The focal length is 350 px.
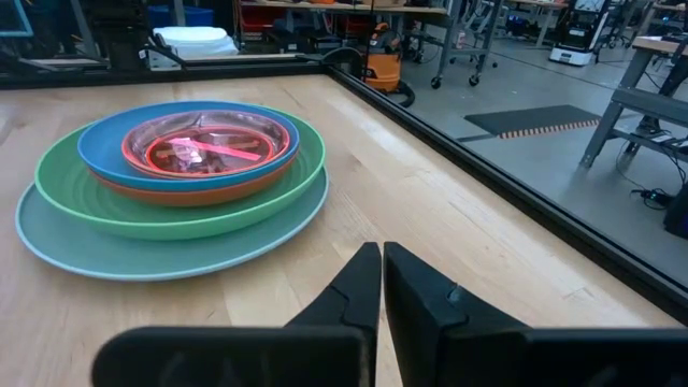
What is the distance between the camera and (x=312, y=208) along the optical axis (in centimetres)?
30.0

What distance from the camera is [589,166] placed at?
2.238 metres

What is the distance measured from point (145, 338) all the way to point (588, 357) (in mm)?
45

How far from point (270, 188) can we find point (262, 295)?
0.333 ft

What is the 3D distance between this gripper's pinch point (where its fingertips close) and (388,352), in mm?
129

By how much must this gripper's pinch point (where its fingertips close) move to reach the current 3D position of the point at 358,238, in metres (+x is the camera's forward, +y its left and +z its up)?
(0.191, 0.000, -0.018)

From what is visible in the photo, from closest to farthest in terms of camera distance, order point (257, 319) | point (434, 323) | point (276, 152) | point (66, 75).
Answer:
point (434, 323)
point (257, 319)
point (276, 152)
point (66, 75)

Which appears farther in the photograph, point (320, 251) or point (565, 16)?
point (565, 16)

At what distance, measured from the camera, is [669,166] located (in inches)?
90.16

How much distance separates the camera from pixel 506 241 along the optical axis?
12.19 inches

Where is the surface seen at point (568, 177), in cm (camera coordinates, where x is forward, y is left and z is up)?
(210.0, -135.1, 10.6)

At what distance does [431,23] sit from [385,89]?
0.866 metres

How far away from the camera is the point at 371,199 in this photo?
35.3 cm

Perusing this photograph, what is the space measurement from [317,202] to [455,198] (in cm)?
15.1

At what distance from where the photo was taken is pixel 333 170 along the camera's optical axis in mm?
398

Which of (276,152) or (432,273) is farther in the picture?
(276,152)

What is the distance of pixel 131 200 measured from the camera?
0.940ft

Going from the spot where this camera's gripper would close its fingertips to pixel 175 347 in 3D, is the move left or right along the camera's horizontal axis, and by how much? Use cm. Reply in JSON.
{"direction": "left", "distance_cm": 2.8}

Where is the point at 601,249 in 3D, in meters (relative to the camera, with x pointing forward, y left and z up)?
(0.297, -0.220, -0.047)

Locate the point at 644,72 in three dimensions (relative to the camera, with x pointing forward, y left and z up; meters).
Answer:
(1.960, -1.698, 0.698)

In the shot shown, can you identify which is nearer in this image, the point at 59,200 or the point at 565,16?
the point at 59,200

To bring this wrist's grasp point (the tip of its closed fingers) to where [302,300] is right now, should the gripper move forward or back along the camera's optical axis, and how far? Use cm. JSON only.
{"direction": "forward", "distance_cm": 13.1}

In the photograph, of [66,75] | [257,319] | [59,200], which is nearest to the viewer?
[257,319]

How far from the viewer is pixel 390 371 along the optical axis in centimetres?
20.1

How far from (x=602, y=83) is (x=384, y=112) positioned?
4645 millimetres

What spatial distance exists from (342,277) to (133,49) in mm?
657

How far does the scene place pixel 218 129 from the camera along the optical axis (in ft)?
1.211
